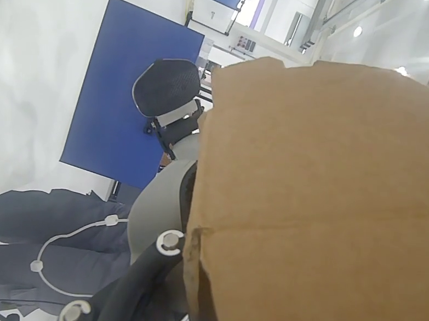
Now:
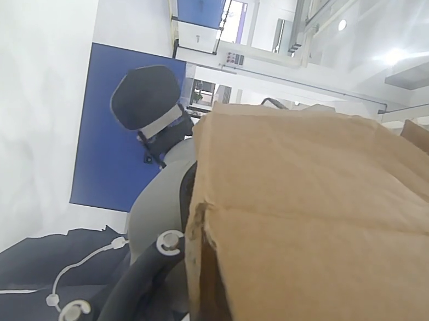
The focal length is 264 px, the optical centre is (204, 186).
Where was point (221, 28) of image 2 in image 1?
[238, 9]
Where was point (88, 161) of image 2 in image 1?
[85, 122]
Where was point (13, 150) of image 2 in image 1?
[13, 96]
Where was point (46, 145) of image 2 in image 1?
[47, 97]
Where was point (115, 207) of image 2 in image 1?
[103, 173]
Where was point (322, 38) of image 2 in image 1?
[336, 40]
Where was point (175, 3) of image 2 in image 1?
out of view
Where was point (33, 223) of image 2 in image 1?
[22, 180]
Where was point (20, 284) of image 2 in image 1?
out of view
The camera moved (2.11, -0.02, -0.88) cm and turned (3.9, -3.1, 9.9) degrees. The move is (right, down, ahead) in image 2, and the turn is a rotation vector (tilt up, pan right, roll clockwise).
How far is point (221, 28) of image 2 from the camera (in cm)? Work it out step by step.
Same point in image 1: (238, 9)
Lens distortion: too large to triangulate
Depth ≈ 511.5 cm
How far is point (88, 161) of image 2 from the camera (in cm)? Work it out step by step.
Same point in image 1: (85, 122)
Lens distortion: small
With the camera's turn undone = (85, 122) rotated by (-3.9, 3.1, -9.9) degrees = (96, 161)
Parallax in x = 96 − 88 = 8 px, too small to triangulate
Depth ≈ 62.9 cm
